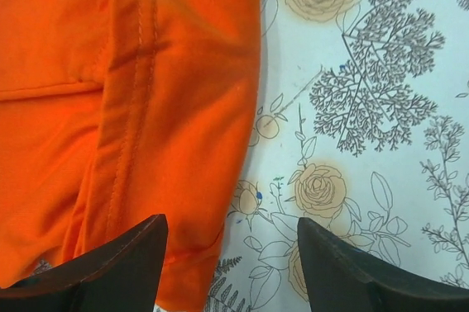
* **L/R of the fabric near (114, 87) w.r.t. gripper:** Left
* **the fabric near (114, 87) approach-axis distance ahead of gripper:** 0.04 m
